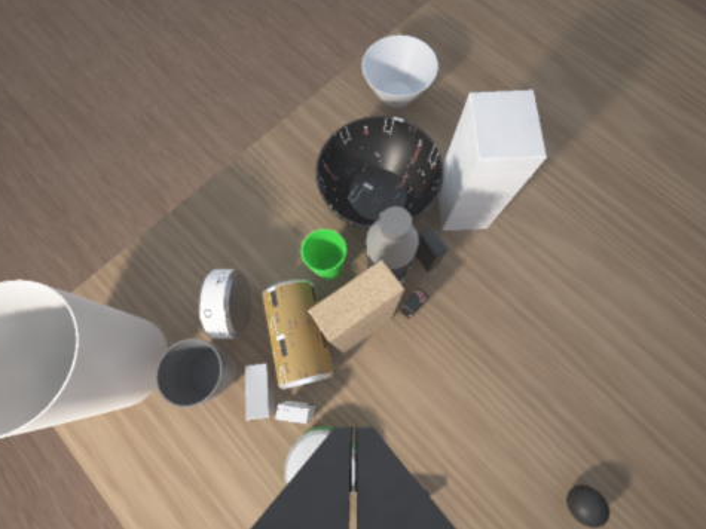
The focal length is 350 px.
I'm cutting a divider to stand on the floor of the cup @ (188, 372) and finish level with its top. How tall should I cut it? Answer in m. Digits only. 0.06
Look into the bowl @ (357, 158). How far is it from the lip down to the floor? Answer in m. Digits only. 0.06
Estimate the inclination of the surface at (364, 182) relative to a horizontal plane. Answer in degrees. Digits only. 1
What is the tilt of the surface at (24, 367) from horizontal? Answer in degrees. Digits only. 86
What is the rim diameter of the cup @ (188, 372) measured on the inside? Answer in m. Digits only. 0.07
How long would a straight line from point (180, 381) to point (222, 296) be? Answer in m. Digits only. 0.12
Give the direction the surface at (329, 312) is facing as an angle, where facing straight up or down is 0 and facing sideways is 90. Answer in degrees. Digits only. 0
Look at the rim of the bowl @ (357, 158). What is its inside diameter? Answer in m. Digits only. 0.16
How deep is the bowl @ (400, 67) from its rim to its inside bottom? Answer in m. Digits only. 0.05
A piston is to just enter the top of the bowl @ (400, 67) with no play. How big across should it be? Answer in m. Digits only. 0.11
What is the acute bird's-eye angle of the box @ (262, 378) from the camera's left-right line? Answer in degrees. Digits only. 84
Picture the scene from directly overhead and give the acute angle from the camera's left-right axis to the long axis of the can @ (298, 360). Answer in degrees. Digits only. 76
